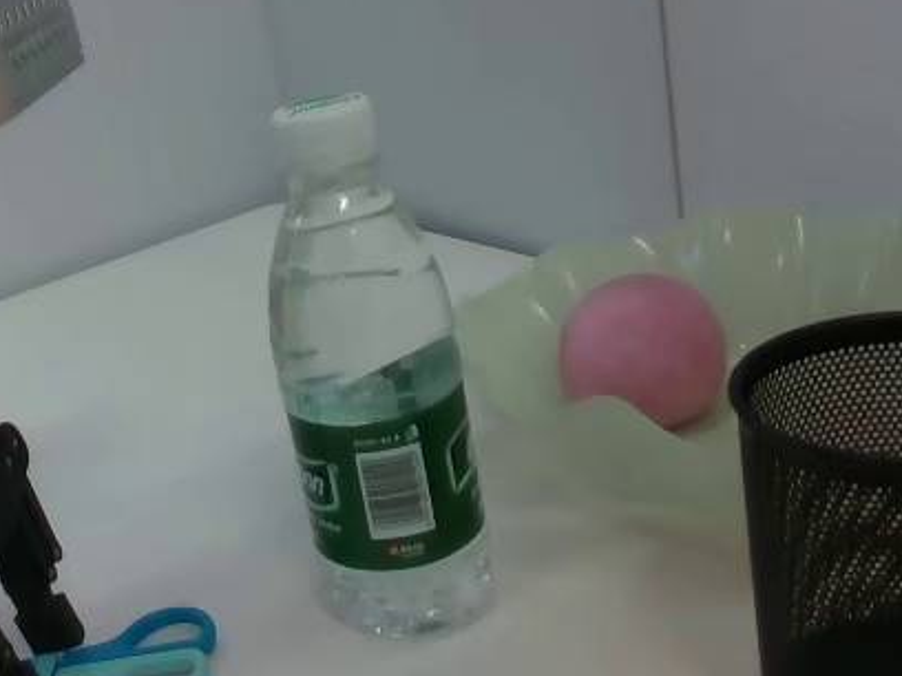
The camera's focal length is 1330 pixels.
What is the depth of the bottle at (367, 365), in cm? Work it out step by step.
Real span: about 18.0 cm
Edge pixels: (323, 98), (413, 634)
Span in pixels = sqrt((413 - 323)^2 + (634 - 98)^2) = 544 px
Depth = focal length * real span / span in pixels = 1330 * 18.0 / 544 = 44.0 cm
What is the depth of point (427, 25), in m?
0.794
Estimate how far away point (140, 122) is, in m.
0.936
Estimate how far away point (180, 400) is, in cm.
67.9
